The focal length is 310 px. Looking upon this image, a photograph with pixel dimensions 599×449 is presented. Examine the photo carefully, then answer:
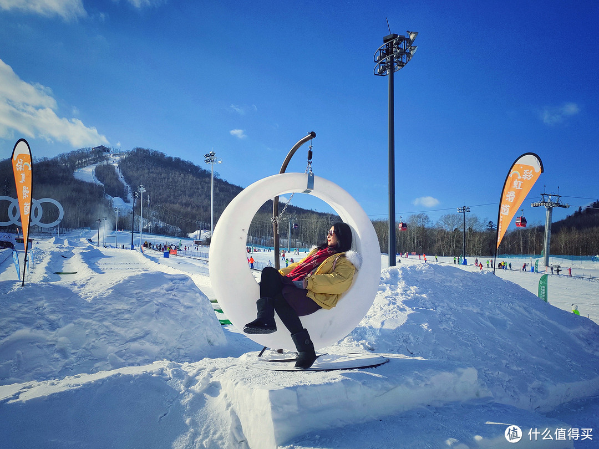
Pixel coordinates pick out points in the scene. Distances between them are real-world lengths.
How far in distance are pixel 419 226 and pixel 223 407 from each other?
206 feet

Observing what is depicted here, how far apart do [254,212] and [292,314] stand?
3.96 feet

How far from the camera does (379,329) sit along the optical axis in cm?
559

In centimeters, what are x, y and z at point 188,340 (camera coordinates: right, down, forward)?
(-204, 213, 575)

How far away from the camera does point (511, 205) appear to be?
9.61m

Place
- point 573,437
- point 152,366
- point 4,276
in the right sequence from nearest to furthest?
1. point 573,437
2. point 152,366
3. point 4,276

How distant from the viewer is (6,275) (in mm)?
15258

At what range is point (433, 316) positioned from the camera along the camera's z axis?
5867 millimetres

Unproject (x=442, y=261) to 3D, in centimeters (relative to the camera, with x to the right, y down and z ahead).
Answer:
(1602, 420, 3509)

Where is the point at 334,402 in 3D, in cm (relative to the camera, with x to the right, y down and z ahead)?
(30, 152, 267)

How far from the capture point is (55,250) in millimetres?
31062

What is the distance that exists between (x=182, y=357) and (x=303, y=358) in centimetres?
309

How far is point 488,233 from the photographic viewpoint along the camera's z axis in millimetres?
58031

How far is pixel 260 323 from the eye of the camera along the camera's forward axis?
10.0 feet

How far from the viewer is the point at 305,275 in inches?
144

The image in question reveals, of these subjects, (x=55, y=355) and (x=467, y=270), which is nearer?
(x=55, y=355)

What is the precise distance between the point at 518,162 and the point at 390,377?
30.3 feet

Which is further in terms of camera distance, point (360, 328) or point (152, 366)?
point (360, 328)

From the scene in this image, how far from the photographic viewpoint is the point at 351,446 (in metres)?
2.33

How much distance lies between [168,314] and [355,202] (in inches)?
164

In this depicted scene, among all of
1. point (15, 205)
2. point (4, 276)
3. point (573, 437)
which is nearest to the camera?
point (573, 437)

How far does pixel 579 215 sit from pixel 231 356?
58.3 m

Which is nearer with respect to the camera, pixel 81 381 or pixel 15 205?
pixel 81 381
